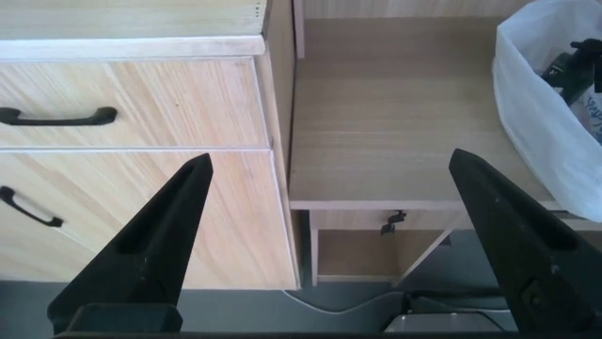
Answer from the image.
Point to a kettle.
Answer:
This photo doesn't show any kettle.
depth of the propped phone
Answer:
I can't find the propped phone in this picture.
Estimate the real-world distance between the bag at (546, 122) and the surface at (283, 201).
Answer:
Best guess: 14.6 in.
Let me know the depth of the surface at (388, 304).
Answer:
Around 39.6 in.
